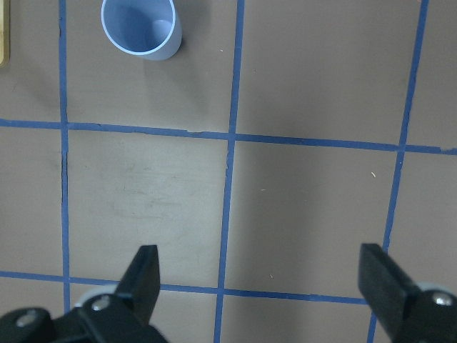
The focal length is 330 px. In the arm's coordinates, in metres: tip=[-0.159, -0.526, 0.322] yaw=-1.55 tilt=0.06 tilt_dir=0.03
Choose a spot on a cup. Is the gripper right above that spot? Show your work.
Cup: at (143, 28)
Spot straight below the gripper: (247, 163)
Gap right in the picture ≈ -0.136 m
Gap up in the picture ≈ 0.184 m
Picture right, in the arm's axes = (cos(yaw), sin(yaw)) = (cos(-1.55), sin(-1.55)) = (0.021, -1.000)
Picture up, in the arm's axes = (-sin(yaw), cos(yaw)) = (1.000, 0.021)
Move = gap right × picture right + gap up × picture up = -0.136 × (0.021, -1.000) + 0.184 × (1.000, 0.021) = (0.181, 0.140) m
Target = tip + move = (-0.159, -0.526) + (0.181, 0.140) = (0.022, -0.386) m
Distance to move = √(0.181² + 0.140²) = 0.229 m
Lined up (within 0.02 m)? 0.229 ≥ 0.02, so no
